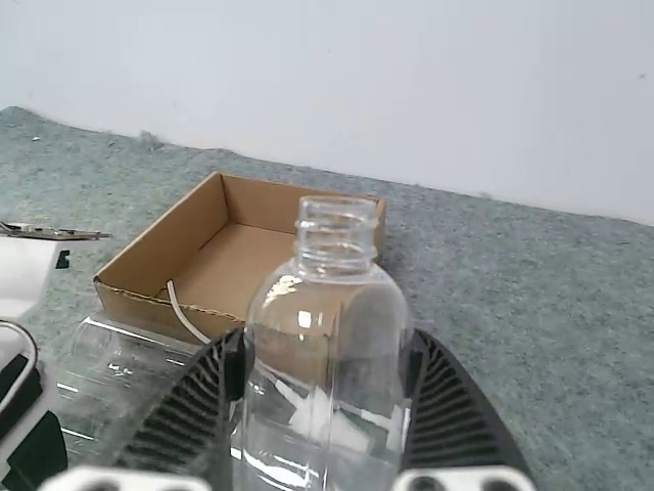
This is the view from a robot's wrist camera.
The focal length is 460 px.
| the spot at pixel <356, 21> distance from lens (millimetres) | 420 |
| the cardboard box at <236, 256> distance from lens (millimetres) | 385 |
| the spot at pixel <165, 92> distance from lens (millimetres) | 534 |
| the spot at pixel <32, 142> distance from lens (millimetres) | 571 |
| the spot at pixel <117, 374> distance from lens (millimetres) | 288 |
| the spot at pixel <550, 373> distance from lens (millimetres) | 293 |
